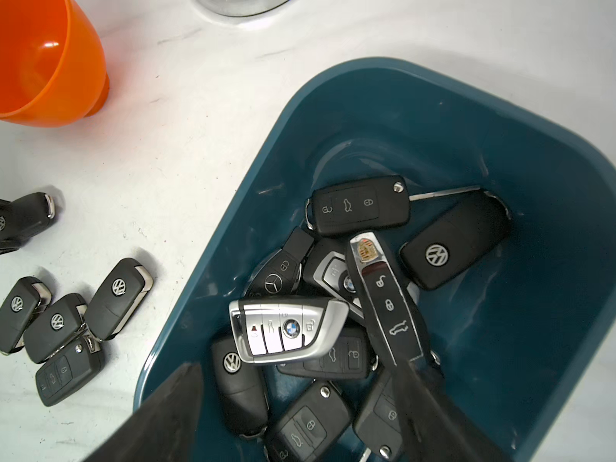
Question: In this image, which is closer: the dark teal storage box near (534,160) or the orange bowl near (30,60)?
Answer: Should be the dark teal storage box.

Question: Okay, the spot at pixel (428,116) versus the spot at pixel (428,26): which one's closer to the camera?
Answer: Closer: the spot at pixel (428,116)

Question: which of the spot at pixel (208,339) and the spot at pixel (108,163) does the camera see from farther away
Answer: Farther: the spot at pixel (108,163)

